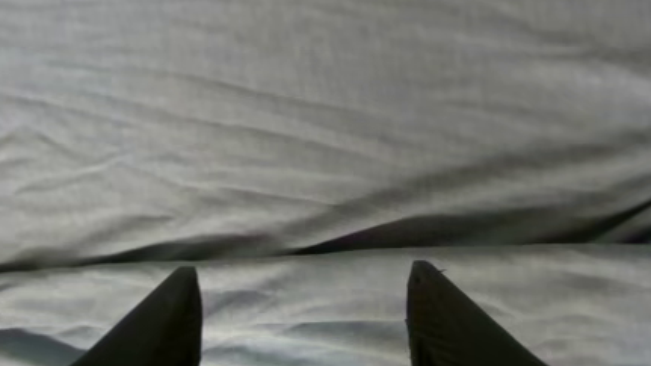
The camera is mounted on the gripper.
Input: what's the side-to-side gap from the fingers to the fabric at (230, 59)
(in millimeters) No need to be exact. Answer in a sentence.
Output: The side offset from the fingertips to the fabric works out to 31 mm left.
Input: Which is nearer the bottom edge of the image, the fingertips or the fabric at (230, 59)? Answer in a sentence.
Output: The fingertips are closer to the bottom edge than the fabric at (230, 59).
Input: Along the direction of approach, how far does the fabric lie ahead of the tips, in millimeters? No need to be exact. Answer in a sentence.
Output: The fabric lies ahead of the gripper tips, along the gripper axis, by 130 mm.
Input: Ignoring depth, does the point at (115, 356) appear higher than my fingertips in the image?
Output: No.
